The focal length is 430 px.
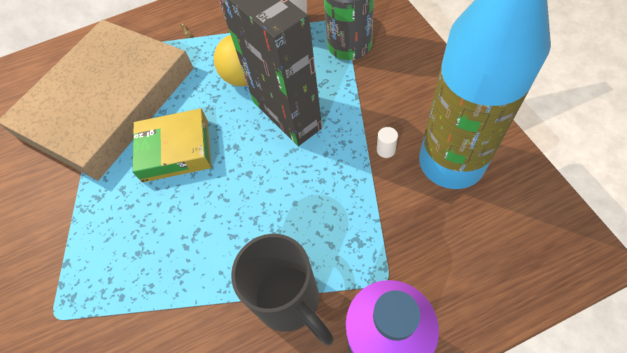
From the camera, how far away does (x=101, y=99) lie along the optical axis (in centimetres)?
54.4

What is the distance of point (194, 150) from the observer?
502 millimetres

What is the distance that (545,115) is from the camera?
5.097ft

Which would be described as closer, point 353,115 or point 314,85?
point 314,85

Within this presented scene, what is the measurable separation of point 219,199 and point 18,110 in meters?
0.295

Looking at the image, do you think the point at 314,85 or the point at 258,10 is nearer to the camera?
the point at 258,10

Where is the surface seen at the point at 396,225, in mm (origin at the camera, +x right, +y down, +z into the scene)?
(90, 54, 465)

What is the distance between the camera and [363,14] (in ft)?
1.694

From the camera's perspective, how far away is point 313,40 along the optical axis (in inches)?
23.99

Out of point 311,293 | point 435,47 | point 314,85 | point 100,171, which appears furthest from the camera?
point 435,47

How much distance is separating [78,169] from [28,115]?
0.333ft

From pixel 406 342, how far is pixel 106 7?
2.682 feet

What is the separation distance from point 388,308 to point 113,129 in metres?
0.403

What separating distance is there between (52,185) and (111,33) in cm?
22.9

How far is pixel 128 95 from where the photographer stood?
54.3 cm

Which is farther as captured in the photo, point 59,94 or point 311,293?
point 59,94

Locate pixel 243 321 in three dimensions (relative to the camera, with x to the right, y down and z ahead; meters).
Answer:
(-0.071, 0.147, 0.431)

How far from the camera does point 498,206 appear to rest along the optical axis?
0.466 meters

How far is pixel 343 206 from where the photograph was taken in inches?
18.93

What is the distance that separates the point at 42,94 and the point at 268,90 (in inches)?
12.31

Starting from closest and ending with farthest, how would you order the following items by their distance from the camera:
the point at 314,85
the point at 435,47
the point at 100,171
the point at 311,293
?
1. the point at 311,293
2. the point at 314,85
3. the point at 100,171
4. the point at 435,47

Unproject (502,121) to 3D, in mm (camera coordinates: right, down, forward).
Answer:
(164, -48, 372)

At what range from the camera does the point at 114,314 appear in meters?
0.445
